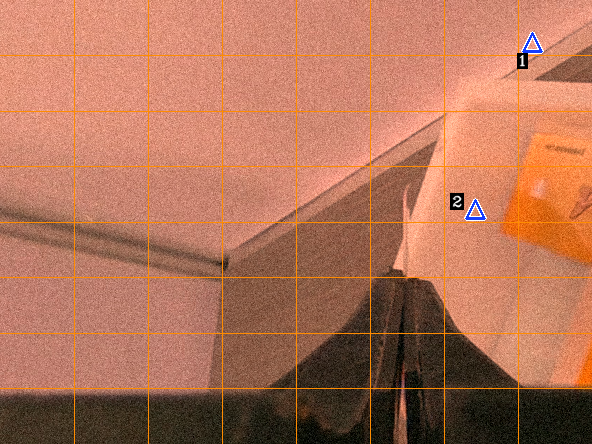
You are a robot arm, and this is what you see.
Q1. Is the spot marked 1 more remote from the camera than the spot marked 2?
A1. Yes.

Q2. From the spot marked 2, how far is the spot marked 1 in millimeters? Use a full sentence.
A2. The spot marked 2 and the spot marked 1 are 138mm apart.

